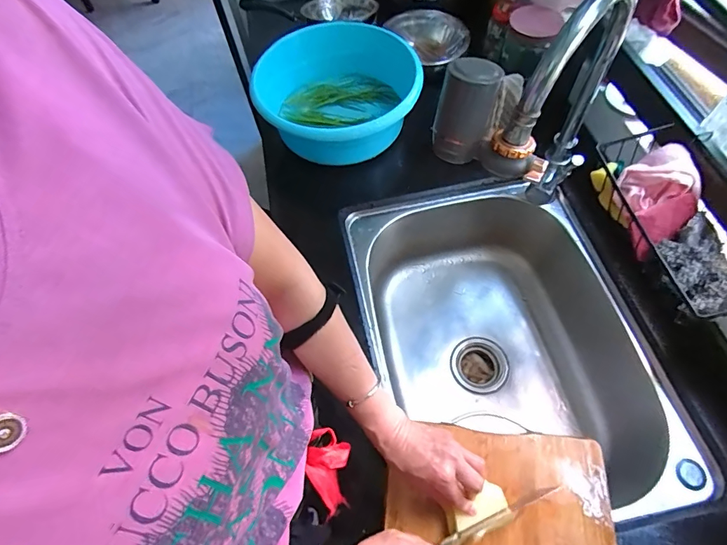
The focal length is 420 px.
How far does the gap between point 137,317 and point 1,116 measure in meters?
0.104

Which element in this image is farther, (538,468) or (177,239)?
(538,468)

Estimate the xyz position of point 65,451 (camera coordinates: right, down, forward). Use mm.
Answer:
(-131, 79, 184)

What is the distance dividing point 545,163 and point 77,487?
501 millimetres

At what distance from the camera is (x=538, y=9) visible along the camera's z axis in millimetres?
762

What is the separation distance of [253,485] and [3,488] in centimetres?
15.8

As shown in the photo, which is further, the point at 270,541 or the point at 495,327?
the point at 495,327

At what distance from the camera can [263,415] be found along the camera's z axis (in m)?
0.286

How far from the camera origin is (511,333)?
0.859 metres

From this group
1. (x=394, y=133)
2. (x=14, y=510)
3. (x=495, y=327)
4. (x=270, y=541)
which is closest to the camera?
(x=14, y=510)

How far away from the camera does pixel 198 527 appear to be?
0.234 metres

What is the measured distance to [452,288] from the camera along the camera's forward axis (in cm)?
90.8

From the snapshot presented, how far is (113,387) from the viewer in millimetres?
200

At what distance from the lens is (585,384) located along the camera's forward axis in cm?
79.6

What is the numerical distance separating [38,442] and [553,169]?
0.740 metres

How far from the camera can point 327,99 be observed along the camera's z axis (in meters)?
0.890

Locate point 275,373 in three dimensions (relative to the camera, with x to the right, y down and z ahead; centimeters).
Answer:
(-6.3, 7.3, 30.0)

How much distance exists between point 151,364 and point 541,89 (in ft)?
1.574

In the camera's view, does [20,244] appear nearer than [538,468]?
Yes

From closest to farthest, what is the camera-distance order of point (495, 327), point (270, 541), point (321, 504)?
point (270, 541) < point (321, 504) < point (495, 327)

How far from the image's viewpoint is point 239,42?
3.953ft

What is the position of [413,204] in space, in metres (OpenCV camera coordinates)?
(0.094, -0.126, 0.784)

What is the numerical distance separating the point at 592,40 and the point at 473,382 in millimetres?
645
